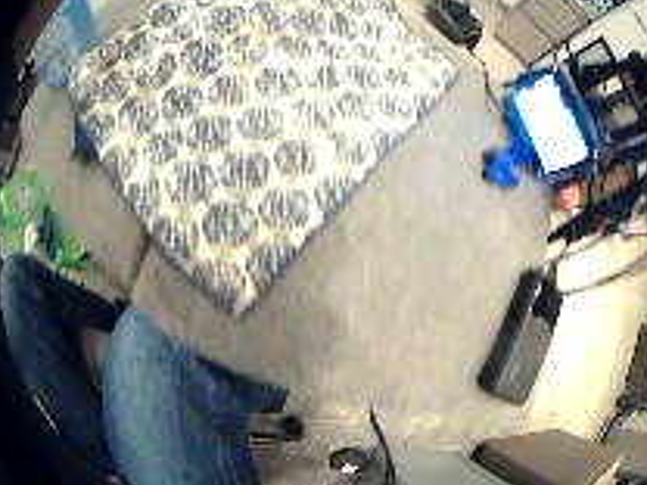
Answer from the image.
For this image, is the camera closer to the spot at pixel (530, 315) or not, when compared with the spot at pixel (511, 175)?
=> yes
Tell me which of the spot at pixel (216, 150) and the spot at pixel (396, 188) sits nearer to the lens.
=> the spot at pixel (216, 150)
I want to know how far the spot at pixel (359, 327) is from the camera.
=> 18.4cm
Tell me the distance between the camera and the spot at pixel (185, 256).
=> 16.3cm
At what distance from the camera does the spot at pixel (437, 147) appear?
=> 20.4cm
